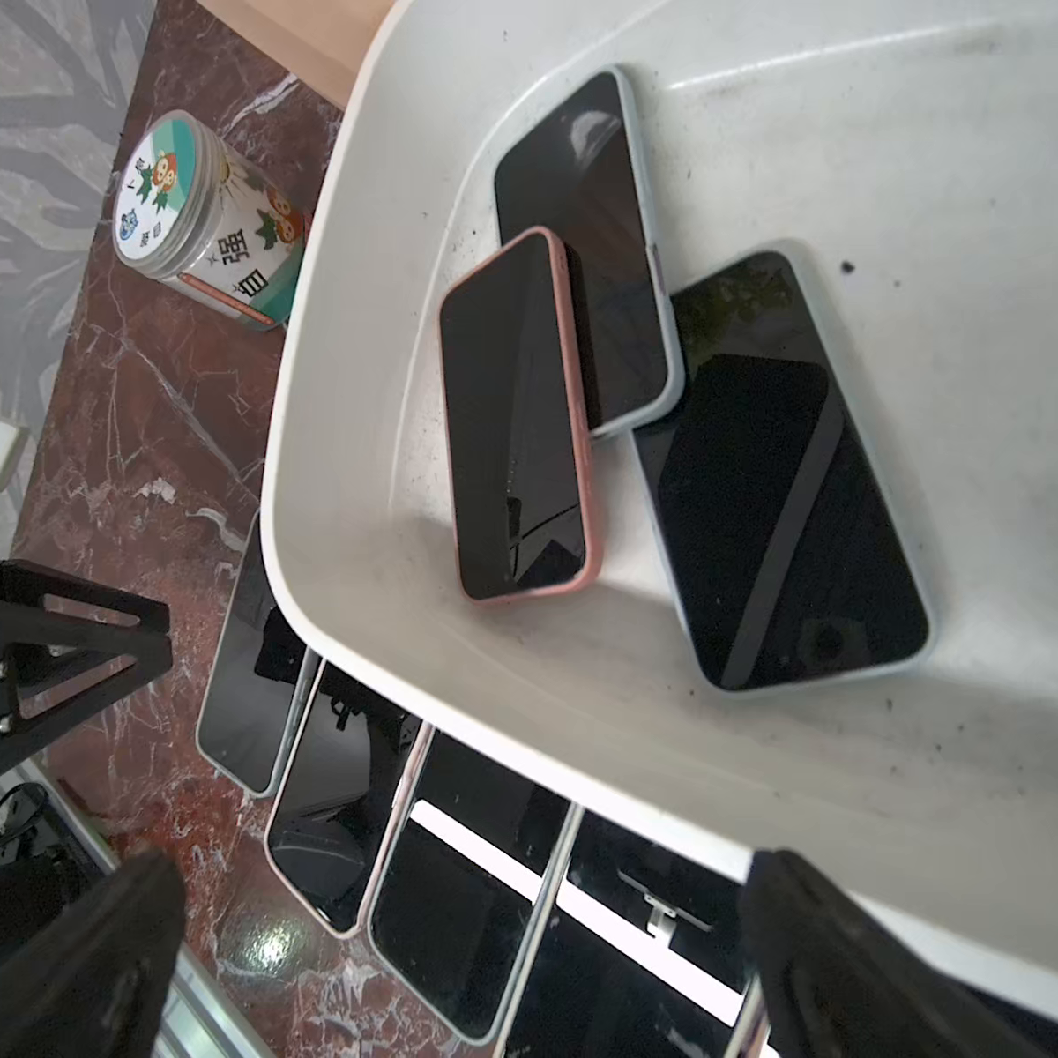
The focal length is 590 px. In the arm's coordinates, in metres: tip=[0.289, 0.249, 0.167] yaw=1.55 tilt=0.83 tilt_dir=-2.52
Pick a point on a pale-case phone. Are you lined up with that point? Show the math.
Pale-case phone: at (586, 230)
Going straight down, the gripper lands at: (640, 772)
Error right in the picture: about -0.028 m
Error up in the picture: about 0.195 m
Picture right, in the arm's axes = (cos(yaw), sin(yaw)) = (cos(1.55), sin(1.55)) = (0.021, 1.000)
Picture up, in the arm's axes = (-sin(yaw), cos(yaw)) = (-1.000, 0.021)
Move = error right * picture right + error up * picture up = -0.028 * (0.021, 1.000) + 0.195 * (-1.000, 0.021) = (-0.196, -0.024) m
Target = tip + move = (0.289, 0.249) + (-0.196, -0.024) = (0.093, 0.225) m
Length of the move = sqrt((-0.196)^2 + (-0.024)^2) = 0.197 m
Lined up (within 0.02 m)? 0.197 >= 0.02, so no
